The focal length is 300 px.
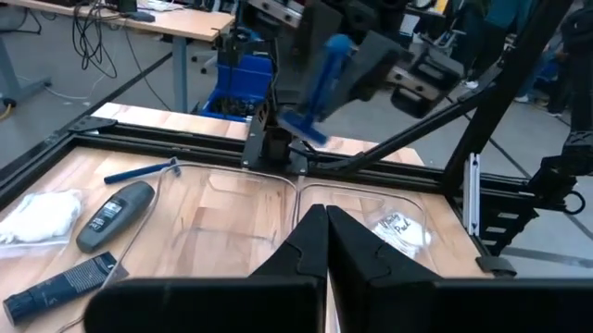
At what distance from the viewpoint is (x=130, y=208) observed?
40.7cm

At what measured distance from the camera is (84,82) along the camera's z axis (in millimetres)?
2543

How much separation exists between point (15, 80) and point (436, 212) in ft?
9.342

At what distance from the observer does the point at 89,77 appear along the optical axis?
2640 mm

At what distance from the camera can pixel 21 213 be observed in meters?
0.381

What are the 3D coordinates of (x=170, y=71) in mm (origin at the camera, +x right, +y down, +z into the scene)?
(-1332, -1009, 3082)

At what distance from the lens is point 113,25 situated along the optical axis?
1595 mm

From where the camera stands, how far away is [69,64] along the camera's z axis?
2.757 metres

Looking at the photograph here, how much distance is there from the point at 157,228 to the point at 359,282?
0.425 m

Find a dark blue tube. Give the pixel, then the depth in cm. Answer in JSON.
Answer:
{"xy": [57, 284], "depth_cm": 31.6}

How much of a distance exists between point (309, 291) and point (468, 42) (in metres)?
4.933

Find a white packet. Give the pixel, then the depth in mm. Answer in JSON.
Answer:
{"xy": [36, 215], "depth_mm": 379}

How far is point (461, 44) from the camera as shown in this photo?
4.136 metres

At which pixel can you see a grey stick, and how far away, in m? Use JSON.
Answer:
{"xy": [112, 215], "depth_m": 0.392}

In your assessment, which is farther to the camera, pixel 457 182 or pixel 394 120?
pixel 394 120

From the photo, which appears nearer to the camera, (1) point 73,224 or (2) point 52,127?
(1) point 73,224

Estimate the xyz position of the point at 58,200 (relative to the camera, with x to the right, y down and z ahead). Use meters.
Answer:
(-0.324, 0.042, 0.400)

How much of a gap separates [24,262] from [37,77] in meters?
2.919

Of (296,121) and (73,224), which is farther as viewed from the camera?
(73,224)

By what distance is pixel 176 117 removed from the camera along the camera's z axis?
68.2 cm
